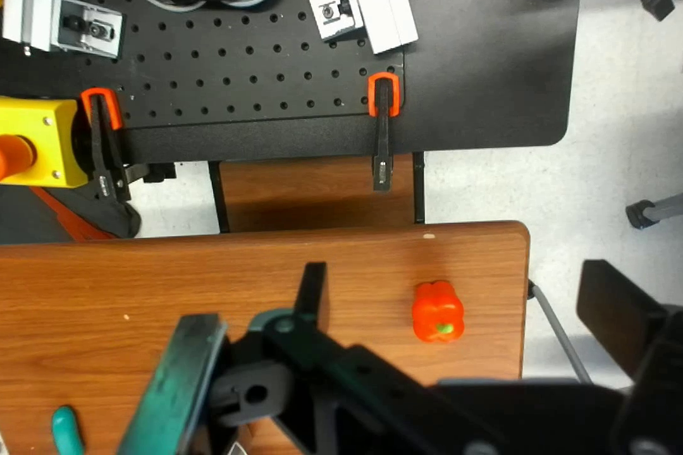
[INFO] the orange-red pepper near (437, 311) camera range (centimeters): 42.3
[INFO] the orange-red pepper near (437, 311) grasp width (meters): 0.048
